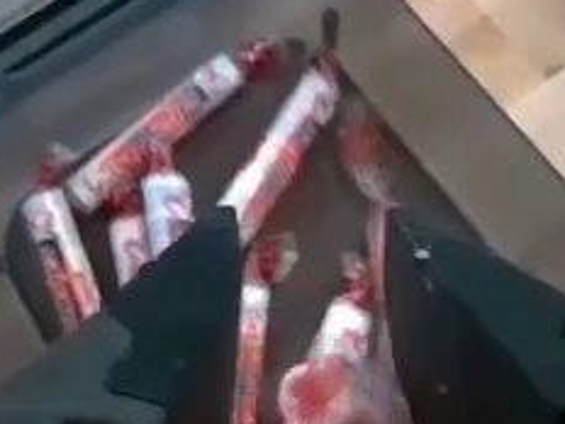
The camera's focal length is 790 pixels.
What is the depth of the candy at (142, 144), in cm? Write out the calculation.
Real size ≈ 7.8 cm
Edges: (74, 201), (266, 42)
Size in the image = √((266 − 74)² + (201 − 42)²) = 249 px
Depth = focal length × real size ÷ size in the image = 790 × 7.8 ÷ 249 = 24.7 cm
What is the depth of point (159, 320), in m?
0.072
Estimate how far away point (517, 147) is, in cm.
23.8
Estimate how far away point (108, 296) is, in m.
0.221
